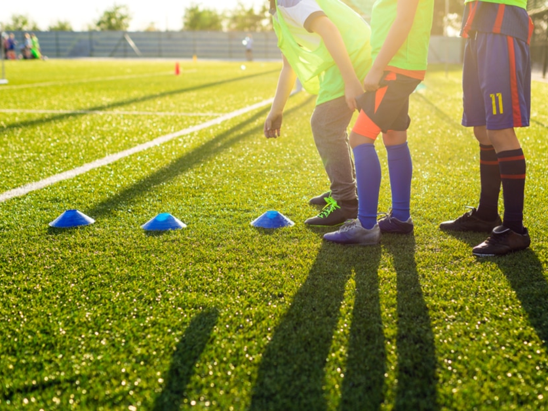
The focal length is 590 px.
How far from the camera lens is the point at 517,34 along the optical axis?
2.72 m

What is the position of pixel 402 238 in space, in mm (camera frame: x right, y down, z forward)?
(690, 177, 3116)

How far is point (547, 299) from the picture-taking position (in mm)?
2273

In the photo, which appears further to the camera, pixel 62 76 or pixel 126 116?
pixel 62 76

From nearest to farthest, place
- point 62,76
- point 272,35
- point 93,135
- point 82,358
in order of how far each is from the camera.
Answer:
point 82,358, point 93,135, point 62,76, point 272,35

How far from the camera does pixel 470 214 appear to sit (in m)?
3.23

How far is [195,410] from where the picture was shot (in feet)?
5.33

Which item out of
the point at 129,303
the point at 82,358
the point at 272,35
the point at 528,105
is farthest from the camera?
the point at 272,35

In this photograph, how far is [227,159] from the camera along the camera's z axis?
214 inches

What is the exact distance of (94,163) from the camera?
5.26m

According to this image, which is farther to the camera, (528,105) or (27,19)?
(27,19)

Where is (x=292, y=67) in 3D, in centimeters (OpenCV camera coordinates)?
(11, -83, 353)

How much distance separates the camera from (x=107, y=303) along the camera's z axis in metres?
2.34

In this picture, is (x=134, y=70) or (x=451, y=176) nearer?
(x=451, y=176)

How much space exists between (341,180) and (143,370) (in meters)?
1.99

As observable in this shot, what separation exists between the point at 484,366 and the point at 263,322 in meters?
0.78

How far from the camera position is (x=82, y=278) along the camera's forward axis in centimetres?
260

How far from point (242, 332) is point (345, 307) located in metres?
0.43

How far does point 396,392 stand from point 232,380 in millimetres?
486

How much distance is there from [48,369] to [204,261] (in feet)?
3.43

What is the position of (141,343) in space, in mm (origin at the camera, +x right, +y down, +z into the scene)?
(-443, 464, 2004)

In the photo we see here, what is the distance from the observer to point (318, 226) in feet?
11.1

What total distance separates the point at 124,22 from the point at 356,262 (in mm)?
73337
